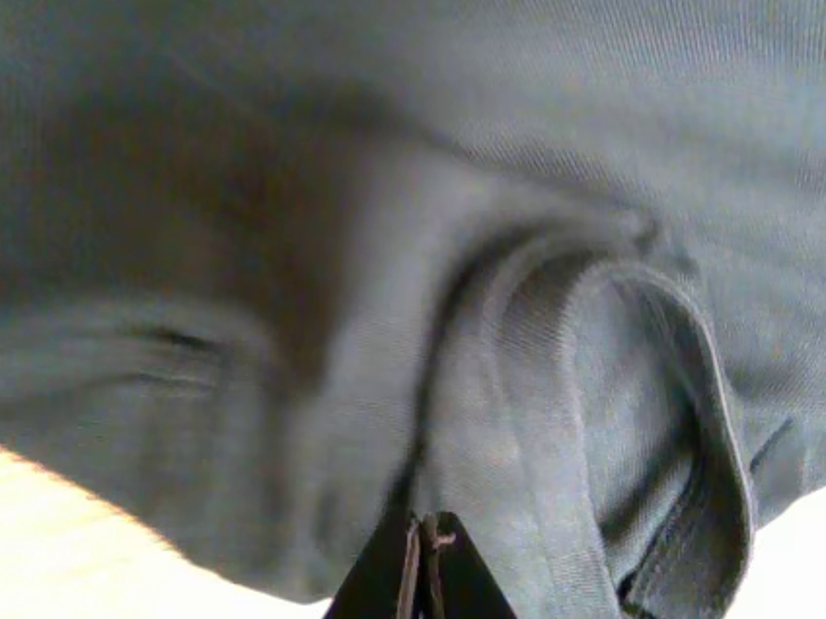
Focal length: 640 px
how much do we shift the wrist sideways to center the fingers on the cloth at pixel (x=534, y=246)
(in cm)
2.4cm right.
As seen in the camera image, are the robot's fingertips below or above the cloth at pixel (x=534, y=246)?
Below.
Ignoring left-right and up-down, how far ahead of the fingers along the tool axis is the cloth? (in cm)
5.5cm.
